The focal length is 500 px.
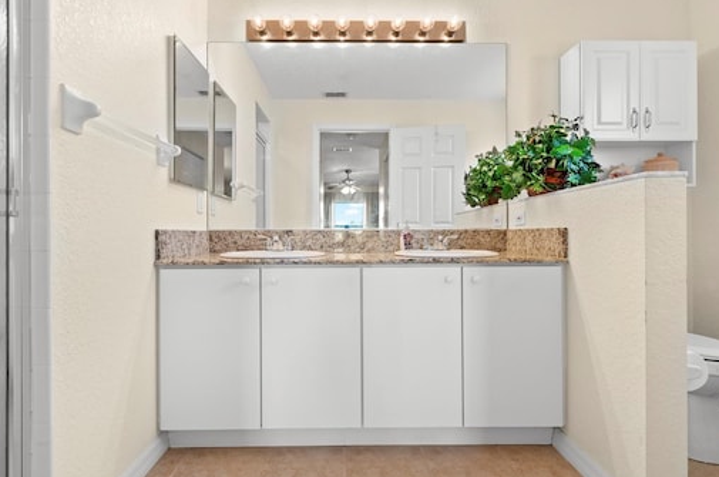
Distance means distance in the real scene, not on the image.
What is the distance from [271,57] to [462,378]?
1888 mm

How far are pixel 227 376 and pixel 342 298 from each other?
22.5 inches

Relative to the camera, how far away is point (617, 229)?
1658 mm

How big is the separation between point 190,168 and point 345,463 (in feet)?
4.77

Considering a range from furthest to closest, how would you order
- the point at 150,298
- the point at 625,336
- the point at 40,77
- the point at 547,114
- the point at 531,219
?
the point at 547,114
the point at 531,219
the point at 150,298
the point at 625,336
the point at 40,77

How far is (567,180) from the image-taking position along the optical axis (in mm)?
2155

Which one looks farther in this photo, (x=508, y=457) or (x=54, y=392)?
(x=508, y=457)

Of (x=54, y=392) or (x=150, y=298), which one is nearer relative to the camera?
(x=54, y=392)

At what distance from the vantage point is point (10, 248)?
125 centimetres

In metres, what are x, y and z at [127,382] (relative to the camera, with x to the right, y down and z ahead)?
(-0.82, 0.50, 1.77)

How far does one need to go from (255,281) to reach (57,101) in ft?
3.30

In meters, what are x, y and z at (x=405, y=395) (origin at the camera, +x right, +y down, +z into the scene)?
(0.19, 0.65, 2.10)

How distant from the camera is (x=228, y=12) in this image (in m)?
2.75

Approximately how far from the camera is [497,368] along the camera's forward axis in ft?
6.92

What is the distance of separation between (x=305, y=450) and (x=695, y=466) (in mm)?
1572

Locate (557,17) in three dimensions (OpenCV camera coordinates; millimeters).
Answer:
(1120, -1252, 2834)

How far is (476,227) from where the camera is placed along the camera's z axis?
2693 millimetres

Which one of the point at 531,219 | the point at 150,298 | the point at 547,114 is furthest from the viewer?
the point at 547,114

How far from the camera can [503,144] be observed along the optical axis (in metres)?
2.75

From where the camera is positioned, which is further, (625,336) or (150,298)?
(150,298)

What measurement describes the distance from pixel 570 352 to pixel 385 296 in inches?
30.9

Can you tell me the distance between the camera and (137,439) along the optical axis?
1861 mm

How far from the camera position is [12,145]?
4.08 feet
